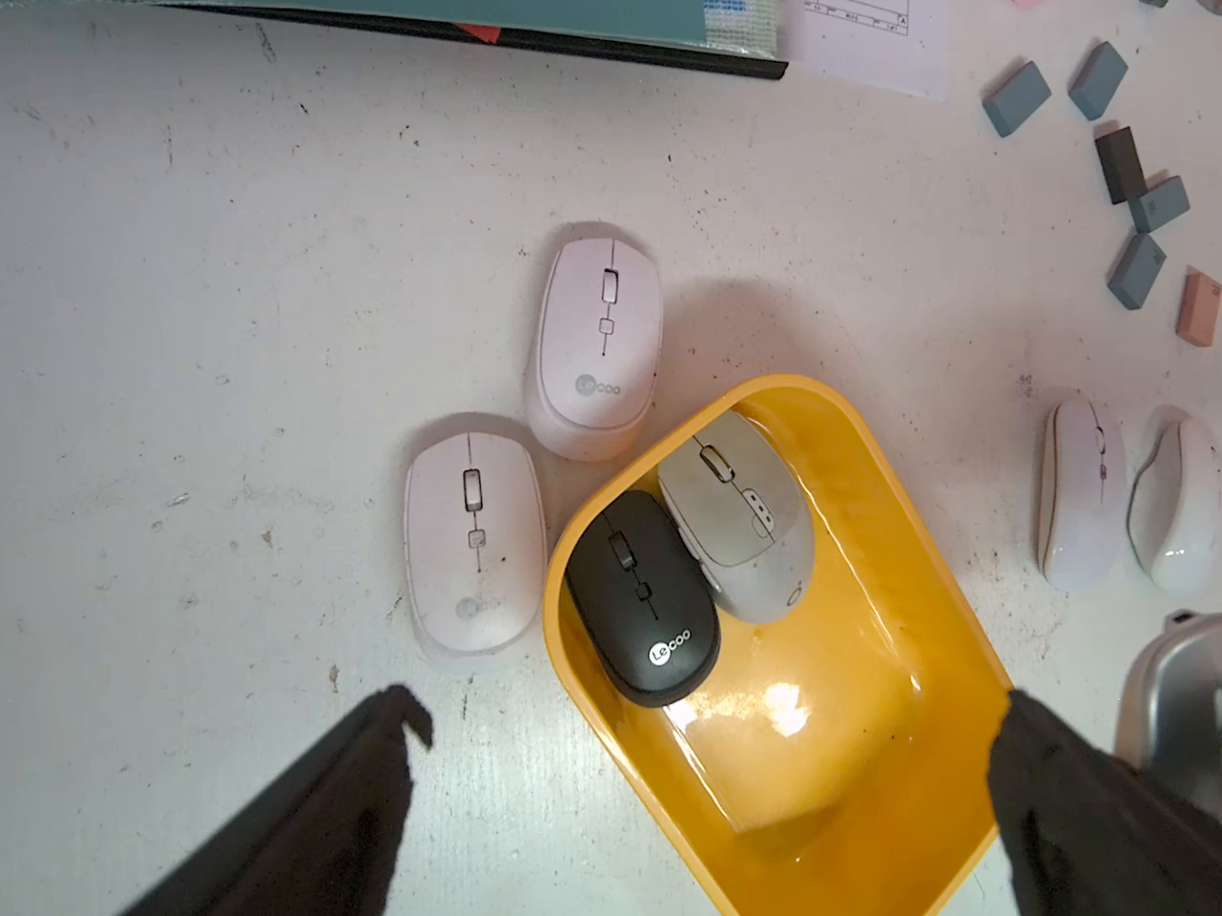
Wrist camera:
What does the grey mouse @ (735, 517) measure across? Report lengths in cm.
roughly 6.0 cm
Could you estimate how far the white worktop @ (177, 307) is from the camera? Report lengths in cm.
roughly 26.4 cm
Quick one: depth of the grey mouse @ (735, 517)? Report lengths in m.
roughly 0.294 m
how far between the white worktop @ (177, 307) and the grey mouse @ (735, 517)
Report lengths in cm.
roughly 25.0 cm
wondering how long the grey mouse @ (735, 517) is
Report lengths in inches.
roughly 3.6 in
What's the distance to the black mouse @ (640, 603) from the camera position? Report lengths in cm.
roughly 29.7 cm
